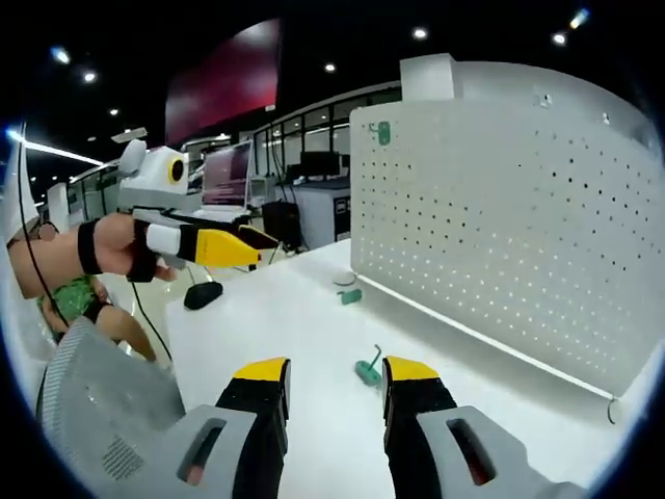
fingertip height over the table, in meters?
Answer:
about 0.151 metres
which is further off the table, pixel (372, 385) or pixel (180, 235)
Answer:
pixel (180, 235)
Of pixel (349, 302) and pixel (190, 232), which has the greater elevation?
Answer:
pixel (190, 232)
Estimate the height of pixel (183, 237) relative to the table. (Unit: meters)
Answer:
about 0.214 metres
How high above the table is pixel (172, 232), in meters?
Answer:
about 0.219 metres
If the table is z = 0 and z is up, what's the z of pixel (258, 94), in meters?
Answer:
about 0.476 metres
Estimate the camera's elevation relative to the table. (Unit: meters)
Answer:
about 0.254 metres
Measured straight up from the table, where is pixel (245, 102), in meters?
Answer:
about 0.465 metres
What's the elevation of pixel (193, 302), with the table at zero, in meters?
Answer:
about 0.017 metres
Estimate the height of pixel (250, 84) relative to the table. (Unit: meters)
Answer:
about 0.520 metres
